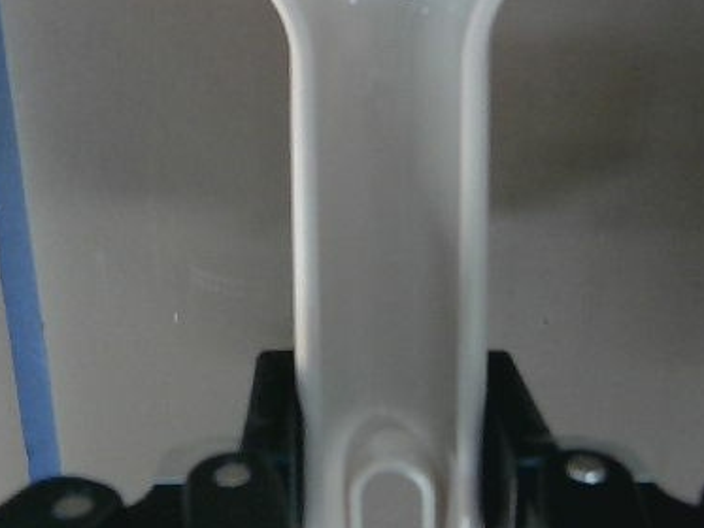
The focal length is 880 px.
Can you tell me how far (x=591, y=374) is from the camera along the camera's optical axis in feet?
0.75

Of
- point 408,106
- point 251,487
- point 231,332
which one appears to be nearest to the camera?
point 251,487

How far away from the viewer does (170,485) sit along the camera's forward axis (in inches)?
4.42

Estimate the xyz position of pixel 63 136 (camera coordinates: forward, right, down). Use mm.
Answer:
(215, -72, -32)

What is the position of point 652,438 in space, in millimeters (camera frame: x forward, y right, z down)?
(232, 77, 44)

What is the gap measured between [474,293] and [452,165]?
0.02m

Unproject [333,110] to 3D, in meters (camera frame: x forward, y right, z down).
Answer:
(0.152, -0.003, -0.027)

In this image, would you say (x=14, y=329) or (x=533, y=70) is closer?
(x=533, y=70)

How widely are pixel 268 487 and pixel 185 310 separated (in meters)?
0.13

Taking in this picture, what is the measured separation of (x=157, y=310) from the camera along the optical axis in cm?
23.0

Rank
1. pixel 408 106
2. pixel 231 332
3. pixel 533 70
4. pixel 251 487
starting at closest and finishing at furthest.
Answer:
pixel 251 487 < pixel 408 106 < pixel 533 70 < pixel 231 332

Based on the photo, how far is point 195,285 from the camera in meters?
0.23

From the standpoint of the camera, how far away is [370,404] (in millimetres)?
158

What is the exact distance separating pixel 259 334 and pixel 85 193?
57mm

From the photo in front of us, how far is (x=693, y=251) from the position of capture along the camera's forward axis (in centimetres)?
21.4

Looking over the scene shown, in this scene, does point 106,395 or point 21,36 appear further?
point 106,395

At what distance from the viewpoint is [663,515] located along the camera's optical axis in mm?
111

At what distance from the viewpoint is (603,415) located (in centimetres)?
23.1

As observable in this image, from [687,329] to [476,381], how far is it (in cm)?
9.4

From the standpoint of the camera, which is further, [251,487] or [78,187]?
[78,187]

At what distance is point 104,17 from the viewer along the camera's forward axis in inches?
8.03

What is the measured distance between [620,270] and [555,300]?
0.02 m

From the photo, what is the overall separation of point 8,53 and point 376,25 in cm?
10.6
